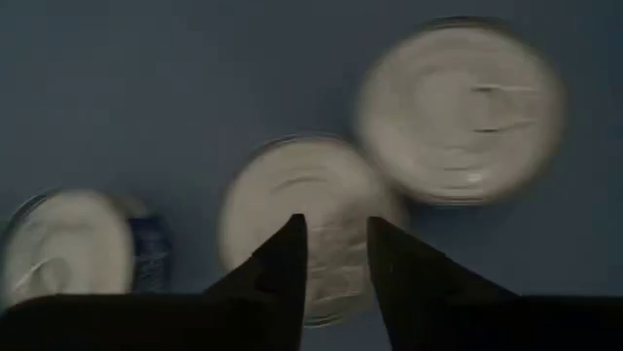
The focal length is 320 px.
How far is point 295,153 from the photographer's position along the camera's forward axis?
0.487ft

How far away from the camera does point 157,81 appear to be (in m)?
0.206

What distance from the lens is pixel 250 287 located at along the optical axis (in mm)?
60

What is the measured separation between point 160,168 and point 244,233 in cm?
8.9

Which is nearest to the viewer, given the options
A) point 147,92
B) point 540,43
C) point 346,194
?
point 346,194

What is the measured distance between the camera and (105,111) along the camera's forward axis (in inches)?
8.27

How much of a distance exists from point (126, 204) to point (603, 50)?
10.55 inches

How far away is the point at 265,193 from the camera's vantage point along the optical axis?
148 millimetres

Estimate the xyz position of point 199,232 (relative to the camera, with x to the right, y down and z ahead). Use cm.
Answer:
(-6.8, 3.2, 18.7)

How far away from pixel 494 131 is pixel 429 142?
2.8 centimetres

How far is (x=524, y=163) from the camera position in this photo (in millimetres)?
132

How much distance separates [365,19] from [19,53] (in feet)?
0.822

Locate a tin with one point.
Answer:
(310, 219)

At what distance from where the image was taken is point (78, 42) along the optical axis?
22.2 centimetres

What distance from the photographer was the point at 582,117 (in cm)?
16.0

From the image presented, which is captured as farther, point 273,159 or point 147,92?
point 147,92

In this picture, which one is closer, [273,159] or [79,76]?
[273,159]

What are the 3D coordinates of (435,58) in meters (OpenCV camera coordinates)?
(0.057, -0.056, 0.147)
